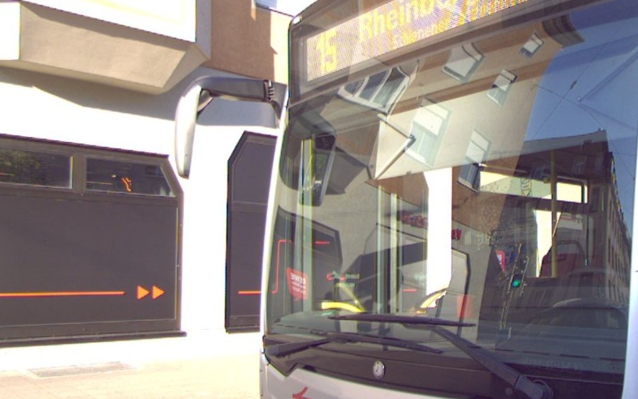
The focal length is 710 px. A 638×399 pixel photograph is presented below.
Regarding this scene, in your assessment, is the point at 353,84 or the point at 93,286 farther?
the point at 93,286

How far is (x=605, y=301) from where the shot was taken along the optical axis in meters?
2.31

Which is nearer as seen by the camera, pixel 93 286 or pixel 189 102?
pixel 189 102

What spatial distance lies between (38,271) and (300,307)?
6.25m

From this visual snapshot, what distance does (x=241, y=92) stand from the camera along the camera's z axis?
4.05 m

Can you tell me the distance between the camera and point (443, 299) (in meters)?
3.34

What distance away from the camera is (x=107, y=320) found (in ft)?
31.2

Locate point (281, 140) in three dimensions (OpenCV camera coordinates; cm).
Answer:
(-20, -32, 408)

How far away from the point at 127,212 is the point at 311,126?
6158 millimetres

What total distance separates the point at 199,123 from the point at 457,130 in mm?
1442

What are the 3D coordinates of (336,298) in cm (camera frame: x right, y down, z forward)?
(12, 59, 431)

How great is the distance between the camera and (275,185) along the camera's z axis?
4110mm

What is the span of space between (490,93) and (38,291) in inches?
293

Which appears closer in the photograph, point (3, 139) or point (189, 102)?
point (189, 102)

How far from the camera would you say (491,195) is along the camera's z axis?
12.1ft

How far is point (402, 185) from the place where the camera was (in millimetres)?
4821

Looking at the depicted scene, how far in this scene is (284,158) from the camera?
4111 millimetres

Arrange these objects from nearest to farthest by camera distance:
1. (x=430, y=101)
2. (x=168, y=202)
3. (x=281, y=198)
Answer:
1. (x=430, y=101)
2. (x=281, y=198)
3. (x=168, y=202)

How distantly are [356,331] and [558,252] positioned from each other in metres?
2.91

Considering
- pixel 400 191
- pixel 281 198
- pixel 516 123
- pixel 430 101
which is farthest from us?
pixel 400 191

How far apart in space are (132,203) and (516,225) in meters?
7.09

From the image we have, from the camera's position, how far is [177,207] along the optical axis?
10.2 m

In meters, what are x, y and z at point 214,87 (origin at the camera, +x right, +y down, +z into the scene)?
(-0.57, -0.59, 4.03)
